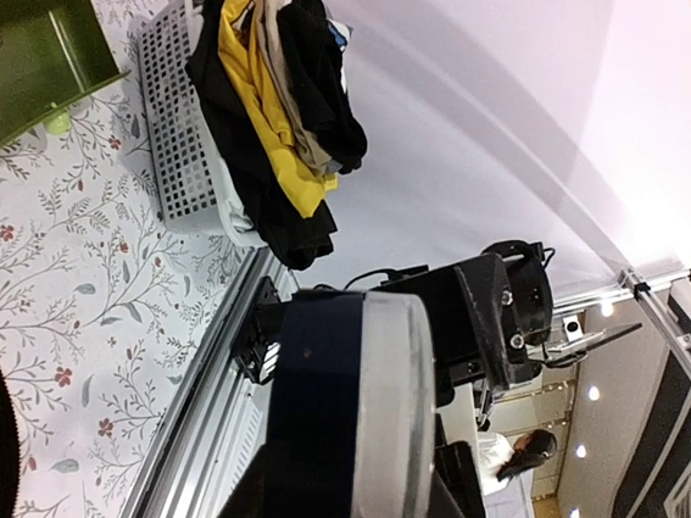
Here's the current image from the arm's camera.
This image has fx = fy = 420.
Prompt: Find which of point 395,324 and the green drawer at 26,50 lies farther from the camera.
Response: The green drawer at 26,50

Prompt: If I'm looking through this camera, how far away is the white basket at 173,124? A rough figure will do.
Response: 42 cm

Prompt: For this image, is the camera closer to point 672,429 or not, when compared with point 469,100? (yes/no)
Response: No

Prompt: I'm wondering how far point 395,324 is from the white basket at 173,124. A rough figure will do.
Response: 43 cm

Prompt: Identify whichever of point 18,184 and point 678,391 lies farther from the camera.
Response: Point 678,391

